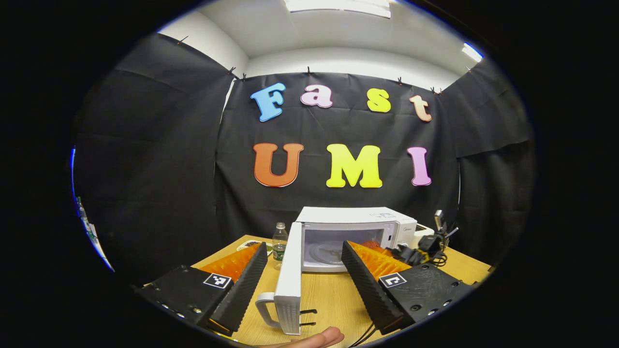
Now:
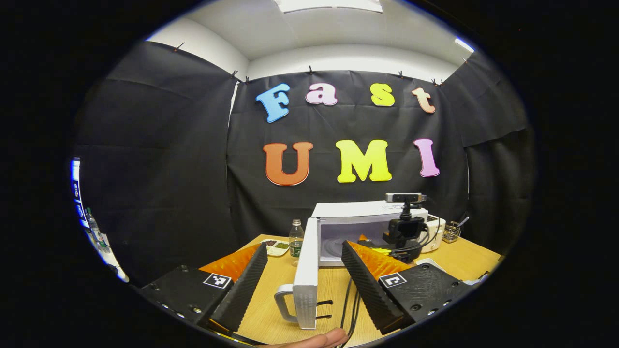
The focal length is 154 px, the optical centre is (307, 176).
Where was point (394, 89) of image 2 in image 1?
[392, 95]
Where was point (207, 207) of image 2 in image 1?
[193, 204]
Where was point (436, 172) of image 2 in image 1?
[428, 181]
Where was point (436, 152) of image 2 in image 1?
[429, 161]
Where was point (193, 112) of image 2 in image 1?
[187, 106]
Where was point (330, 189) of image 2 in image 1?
[318, 193]
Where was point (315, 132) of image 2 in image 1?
[307, 134]
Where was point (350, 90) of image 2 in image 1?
[346, 94]
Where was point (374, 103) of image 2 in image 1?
[369, 108]
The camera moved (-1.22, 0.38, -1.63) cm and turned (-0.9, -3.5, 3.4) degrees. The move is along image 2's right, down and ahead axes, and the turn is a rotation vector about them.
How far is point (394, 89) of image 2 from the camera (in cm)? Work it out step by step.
In image 1: (392, 95)
Lens distortion: too large to triangulate
Depth ≈ 88.1 cm
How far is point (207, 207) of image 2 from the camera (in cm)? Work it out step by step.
In image 1: (193, 204)
Lens distortion: too large to triangulate
Depth ≈ 72.3 cm
